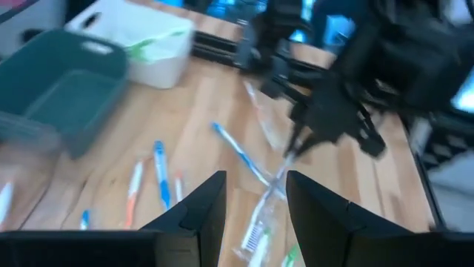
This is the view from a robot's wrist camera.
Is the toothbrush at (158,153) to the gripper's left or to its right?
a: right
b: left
b
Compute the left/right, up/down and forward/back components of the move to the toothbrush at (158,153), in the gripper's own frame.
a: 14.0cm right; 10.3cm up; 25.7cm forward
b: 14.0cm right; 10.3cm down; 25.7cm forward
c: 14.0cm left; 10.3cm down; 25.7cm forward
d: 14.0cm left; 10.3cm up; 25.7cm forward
c
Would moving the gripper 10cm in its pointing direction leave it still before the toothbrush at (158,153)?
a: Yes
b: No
a
